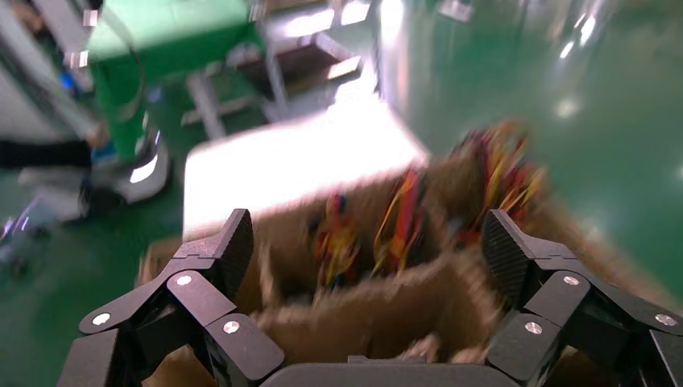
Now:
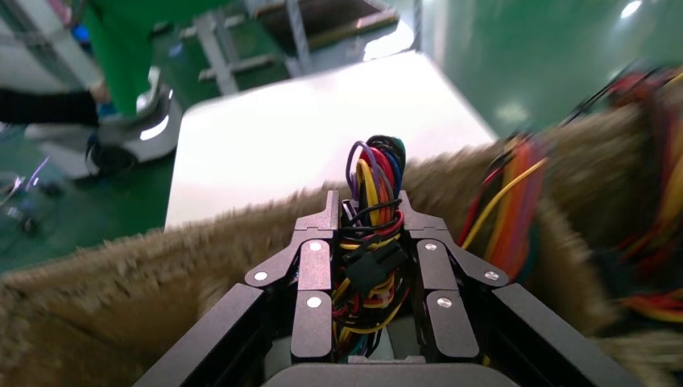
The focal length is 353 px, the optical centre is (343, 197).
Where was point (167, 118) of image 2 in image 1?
[155, 159]
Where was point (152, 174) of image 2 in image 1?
[140, 213]
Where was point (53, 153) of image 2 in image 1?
[45, 198]
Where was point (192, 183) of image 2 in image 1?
[199, 218]
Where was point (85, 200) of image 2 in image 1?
[74, 240]
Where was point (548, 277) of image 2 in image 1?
[432, 239]
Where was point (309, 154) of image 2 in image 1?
[294, 186]
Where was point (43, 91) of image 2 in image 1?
[41, 140]
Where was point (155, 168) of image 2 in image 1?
[144, 207]
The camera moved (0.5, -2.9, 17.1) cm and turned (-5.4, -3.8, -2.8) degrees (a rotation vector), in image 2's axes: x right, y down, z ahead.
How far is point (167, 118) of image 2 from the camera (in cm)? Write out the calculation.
In image 1: (155, 159)
Lens distortion: small
Without the rotation = (155, 159) rotated by (5.4, 3.8, 2.8) degrees = (184, 118)
Disparity in x = 184 - 167 = 17 px
Pixels from centre = 184 - 343 = -159 px
Depth = (focal length * move right - pixels from centre * move ahead) / disparity = (353 * 0.5 - (-159) * 17.1) / 17 = (176.5 - (-2718.9)) / 17 = 2895.4 / 17 = 170.3 cm
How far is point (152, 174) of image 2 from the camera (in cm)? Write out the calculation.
In image 1: (140, 213)
Lens distortion: small
Without the rotation = (140, 213) rotated by (5.4, 3.8, 2.8) degrees = (170, 171)
Disparity in x = 170 - 152 = 18 px
Pixels from centre = 170 - 343 = -173 px
Depth = (focal length * move right - pixels from centre * move ahead) / disparity = (353 * 0.5 - (-173) * 17.1) / 18 = (176.5 - (-2958.3)) / 18 = 3134.8 / 18 = 174.2 cm
